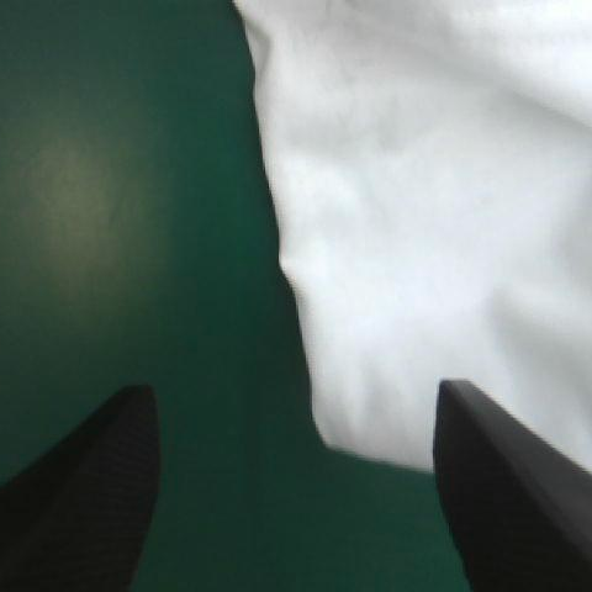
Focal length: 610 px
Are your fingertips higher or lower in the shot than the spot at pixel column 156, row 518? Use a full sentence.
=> In the shot, the fingertips appear higher than the spot at pixel column 156, row 518.
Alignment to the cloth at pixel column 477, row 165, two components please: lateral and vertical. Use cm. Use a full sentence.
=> The horizontal and vertical correction to target the cloth is 4.8 centimeters to the right and 4.0 centimeters up.
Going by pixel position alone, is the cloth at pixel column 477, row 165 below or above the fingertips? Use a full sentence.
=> The cloth at pixel column 477, row 165 appears above the fingertips in the image.
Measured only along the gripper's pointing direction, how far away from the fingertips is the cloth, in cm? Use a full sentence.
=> In the gripper's forward direction, the gap from the tips to the cloth measures 5.8 centimeters.
